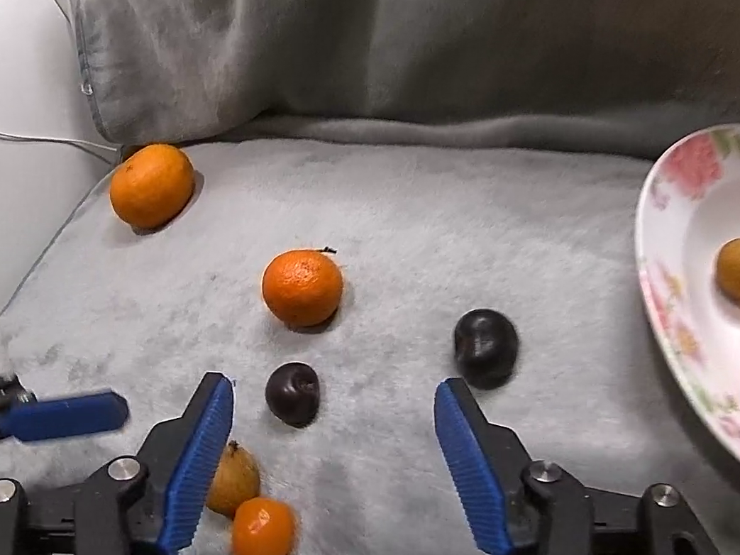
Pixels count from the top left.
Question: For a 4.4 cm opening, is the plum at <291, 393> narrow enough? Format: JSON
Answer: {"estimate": true}

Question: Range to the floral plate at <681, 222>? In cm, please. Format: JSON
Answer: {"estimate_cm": 14}

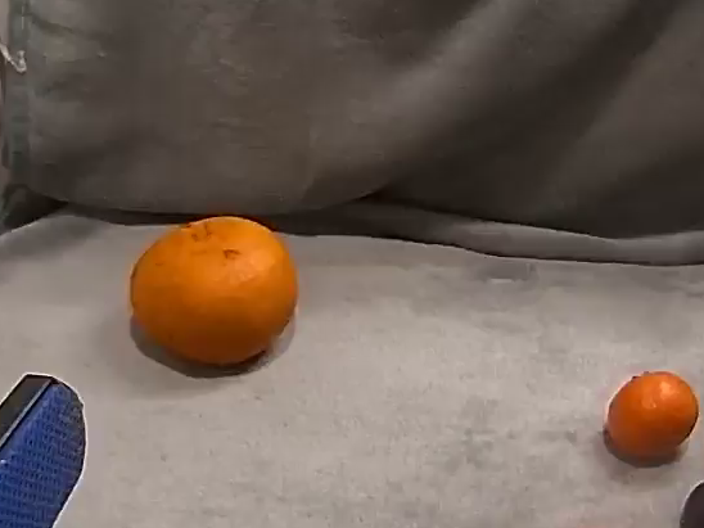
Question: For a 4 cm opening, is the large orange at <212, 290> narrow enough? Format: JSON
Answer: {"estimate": false}

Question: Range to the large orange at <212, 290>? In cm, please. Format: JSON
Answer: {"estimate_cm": 31}

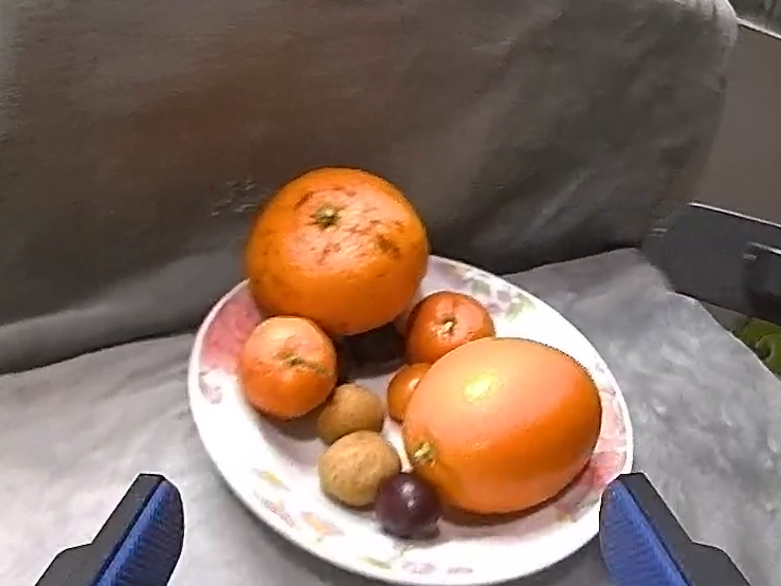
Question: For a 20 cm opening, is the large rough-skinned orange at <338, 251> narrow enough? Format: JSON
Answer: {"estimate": true}

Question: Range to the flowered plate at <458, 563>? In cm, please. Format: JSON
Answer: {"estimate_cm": 20}

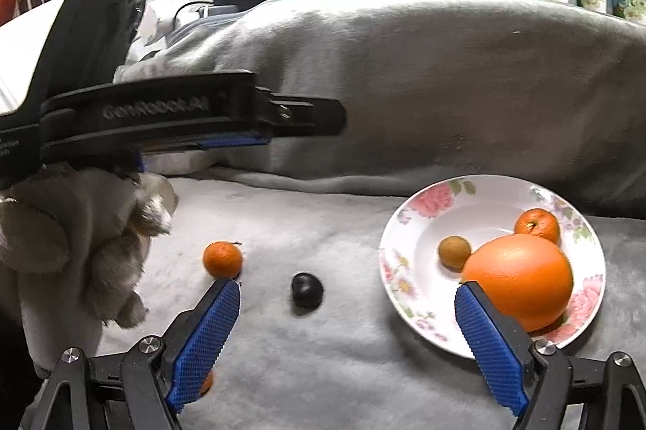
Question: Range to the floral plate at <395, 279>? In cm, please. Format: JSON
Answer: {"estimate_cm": 20}

